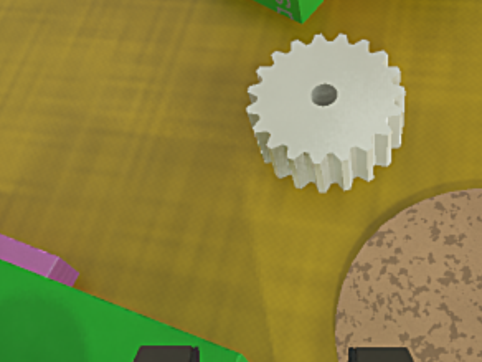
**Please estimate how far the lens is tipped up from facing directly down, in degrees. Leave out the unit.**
31

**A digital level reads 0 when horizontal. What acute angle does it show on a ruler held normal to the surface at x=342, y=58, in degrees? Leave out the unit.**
90

